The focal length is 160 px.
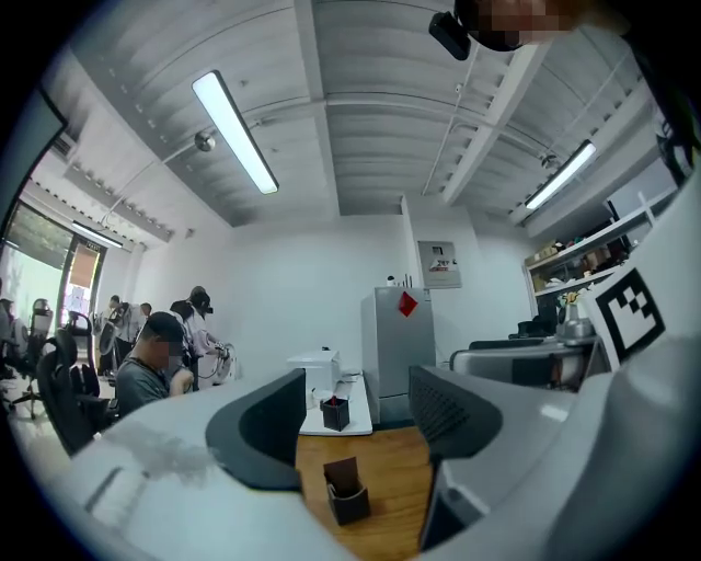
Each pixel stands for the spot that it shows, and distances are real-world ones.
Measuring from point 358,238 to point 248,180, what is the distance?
149.7 cm

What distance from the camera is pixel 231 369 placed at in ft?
4.770

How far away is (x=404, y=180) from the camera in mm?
1719

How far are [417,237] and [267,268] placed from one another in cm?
180.1

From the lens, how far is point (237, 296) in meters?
1.799

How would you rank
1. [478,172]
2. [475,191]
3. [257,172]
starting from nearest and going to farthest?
1. [257,172]
2. [478,172]
3. [475,191]

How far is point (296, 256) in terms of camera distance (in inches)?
75.24

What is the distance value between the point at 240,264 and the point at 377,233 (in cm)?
180.4

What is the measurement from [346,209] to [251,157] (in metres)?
1.335

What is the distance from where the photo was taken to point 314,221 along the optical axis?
6.694ft

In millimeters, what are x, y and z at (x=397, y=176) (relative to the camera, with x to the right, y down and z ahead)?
(495, -1243, 1679)

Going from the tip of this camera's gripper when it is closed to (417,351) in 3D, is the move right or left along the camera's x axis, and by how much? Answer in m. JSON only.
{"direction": "right", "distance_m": 0.471}

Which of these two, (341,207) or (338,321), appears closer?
(338,321)

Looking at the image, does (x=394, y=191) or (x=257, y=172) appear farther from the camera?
(x=394, y=191)

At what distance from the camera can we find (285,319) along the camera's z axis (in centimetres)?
172.7

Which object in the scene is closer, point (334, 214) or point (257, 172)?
point (257, 172)

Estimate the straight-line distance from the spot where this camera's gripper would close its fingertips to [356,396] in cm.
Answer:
104.5

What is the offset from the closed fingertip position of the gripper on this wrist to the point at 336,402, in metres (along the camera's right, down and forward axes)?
(-0.086, 0.482, 0.547)

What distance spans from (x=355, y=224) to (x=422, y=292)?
1.232 meters

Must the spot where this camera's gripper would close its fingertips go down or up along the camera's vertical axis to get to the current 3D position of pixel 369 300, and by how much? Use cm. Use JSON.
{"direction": "down", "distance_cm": 7.9}

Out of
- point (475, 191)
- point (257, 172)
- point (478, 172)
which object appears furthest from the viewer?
point (475, 191)

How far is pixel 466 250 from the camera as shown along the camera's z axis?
1.717 m

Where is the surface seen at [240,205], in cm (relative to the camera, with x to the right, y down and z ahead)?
(-158.3, -110.9, 191.7)

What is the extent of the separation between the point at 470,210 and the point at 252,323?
332.0 centimetres

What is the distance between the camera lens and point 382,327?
1161mm

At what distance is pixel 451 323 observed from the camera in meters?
1.515

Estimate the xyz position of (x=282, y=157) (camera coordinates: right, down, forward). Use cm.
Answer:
(-71.8, -127.5, 133.7)
